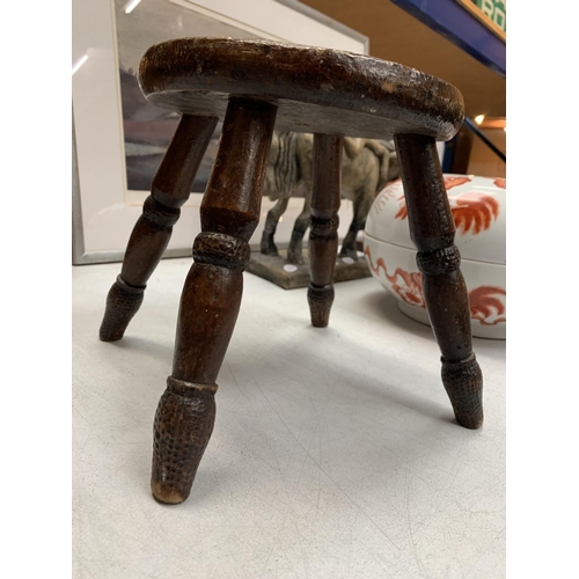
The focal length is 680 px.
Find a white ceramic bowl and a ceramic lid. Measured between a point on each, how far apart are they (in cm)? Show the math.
White ceramic bowl: pixel (468, 240), depth ≈ 77.2 cm
Ceramic lid: pixel (466, 213), depth ≈ 77.5 cm
Difference in the image plane ≈ 3.0 cm
Depth difference = 77.5 - 77.2 = 0.3 cm
Straight-line distance = √(difference in the image plane² + depth difference²) = √(3.0² + 0.3²) = 3.0 cm
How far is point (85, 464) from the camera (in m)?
0.506
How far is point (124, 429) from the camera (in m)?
0.550
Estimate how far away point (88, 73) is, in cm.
99.6
